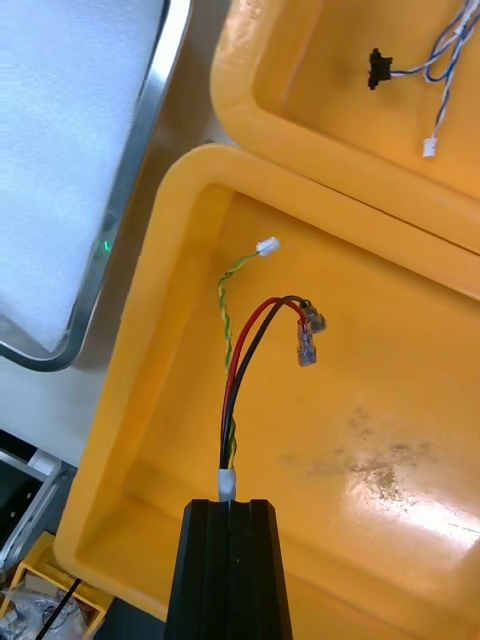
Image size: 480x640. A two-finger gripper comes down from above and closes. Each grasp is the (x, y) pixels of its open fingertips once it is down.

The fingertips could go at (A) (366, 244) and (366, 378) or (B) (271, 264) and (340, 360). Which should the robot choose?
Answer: B

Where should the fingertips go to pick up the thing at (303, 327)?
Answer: [[279, 324], [342, 304]]

